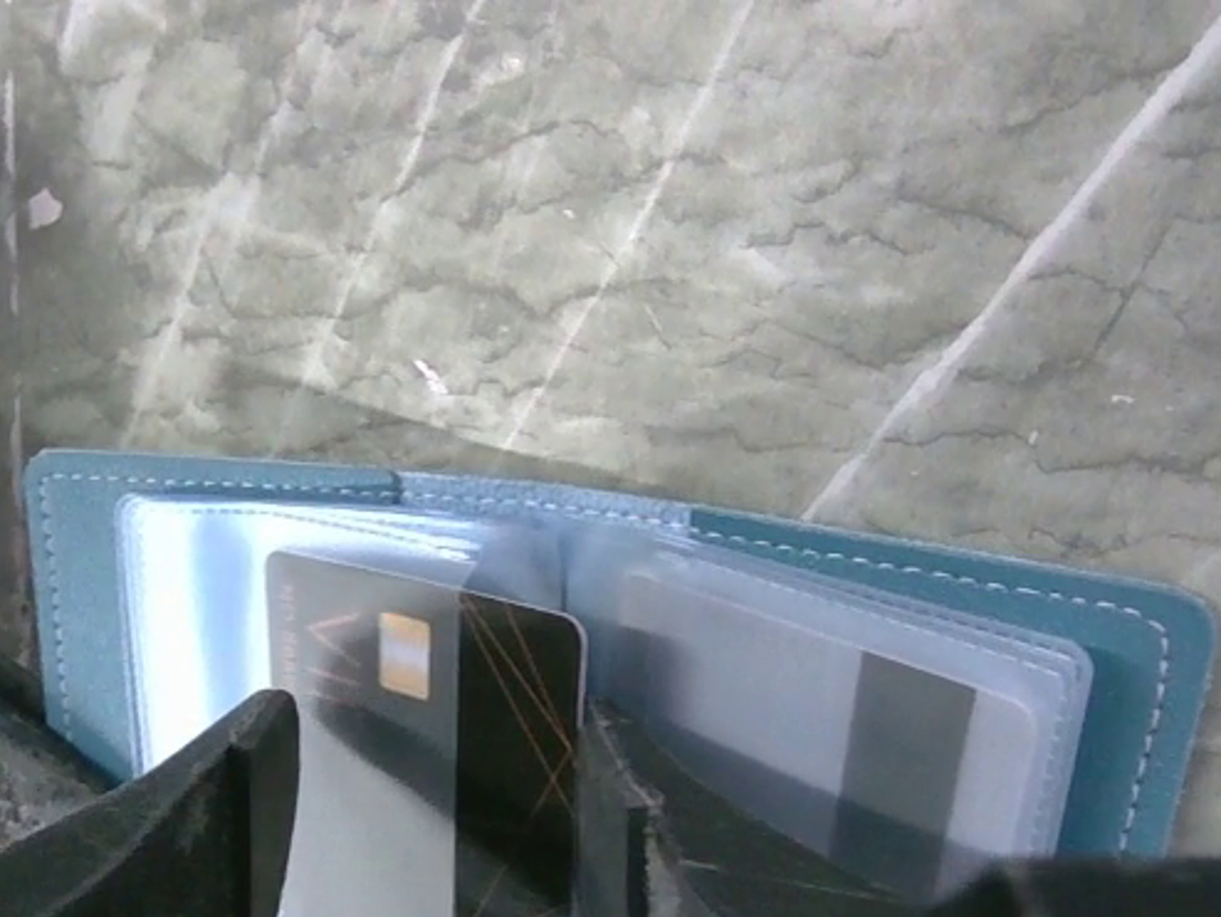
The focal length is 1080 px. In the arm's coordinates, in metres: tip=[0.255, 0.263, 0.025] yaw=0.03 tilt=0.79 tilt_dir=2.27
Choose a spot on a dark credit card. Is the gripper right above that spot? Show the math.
Dark credit card: pixel (391, 643)
Where the gripper would land: (433, 722)
Error right in the picture ≈ -0.006 m
Error up in the picture ≈ 0.011 m
Picture right, in the arm's axes = (cos(yaw), sin(yaw)) = (cos(0.03), sin(0.03)) = (1.000, 0.030)
Picture up, in the arm's axes = (-sin(yaw), cos(yaw)) = (-0.030, 1.000)
Move = error right × picture right + error up × picture up = -0.006 × (1.000, 0.030) + 0.011 × (-0.030, 1.000) = (-0.006, 0.011) m
New position = tip + move = (0.255, 0.263) + (-0.006, 0.011) = (0.249, 0.274) m
Length of the move = √((-0.006)² + 0.011²) = 0.013 m
Lined up (within 0.02 m)? 0.013 < 0.02, so yes
